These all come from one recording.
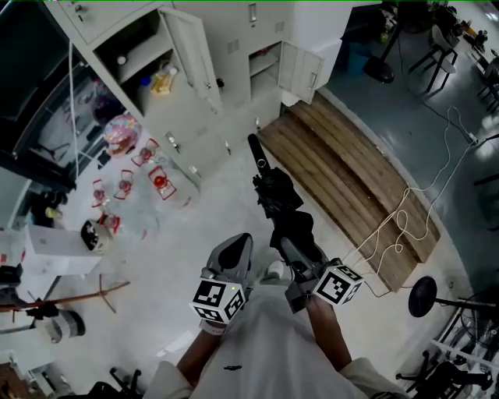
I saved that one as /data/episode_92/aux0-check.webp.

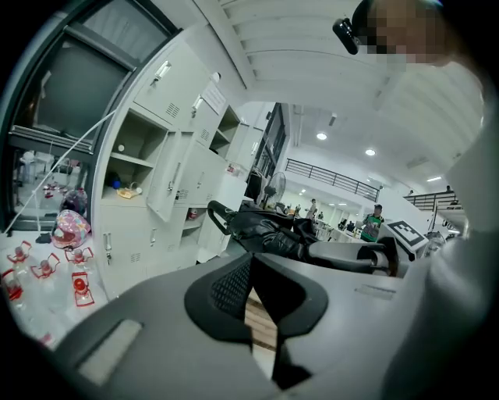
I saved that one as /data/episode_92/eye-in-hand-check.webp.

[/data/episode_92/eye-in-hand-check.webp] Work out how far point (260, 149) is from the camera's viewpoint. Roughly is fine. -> Around 342 cm.
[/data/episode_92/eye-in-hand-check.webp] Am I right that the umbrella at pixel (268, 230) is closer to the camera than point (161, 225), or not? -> yes
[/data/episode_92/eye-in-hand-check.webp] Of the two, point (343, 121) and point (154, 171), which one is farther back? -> That would be point (343, 121).
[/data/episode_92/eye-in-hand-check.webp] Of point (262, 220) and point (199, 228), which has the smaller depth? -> Point (262, 220) is closer.
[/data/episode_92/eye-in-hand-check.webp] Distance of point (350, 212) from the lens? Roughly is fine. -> 526 cm or so.
